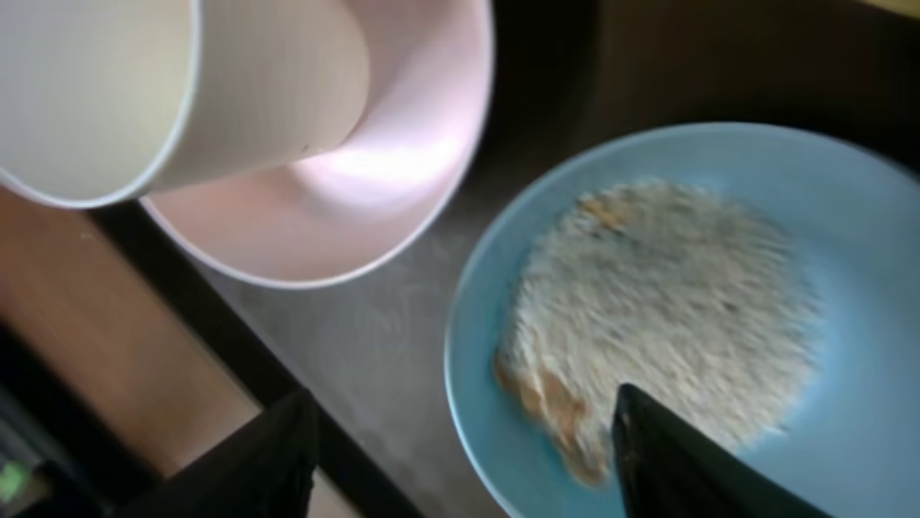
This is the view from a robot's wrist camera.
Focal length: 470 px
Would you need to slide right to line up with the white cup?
no
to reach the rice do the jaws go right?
yes
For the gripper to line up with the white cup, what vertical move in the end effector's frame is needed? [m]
up by 0.063 m
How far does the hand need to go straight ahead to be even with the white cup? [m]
about 0.027 m
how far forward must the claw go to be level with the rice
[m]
about 0.063 m
